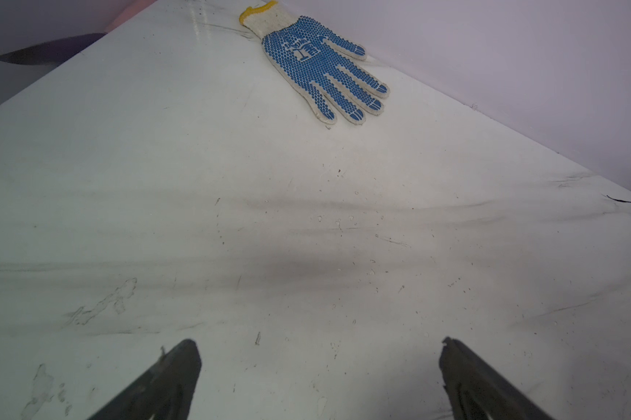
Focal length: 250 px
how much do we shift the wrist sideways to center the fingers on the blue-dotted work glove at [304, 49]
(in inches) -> About 1.1 in to the left.
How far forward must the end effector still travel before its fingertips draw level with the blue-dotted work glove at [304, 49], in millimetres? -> Roughly 340 mm.
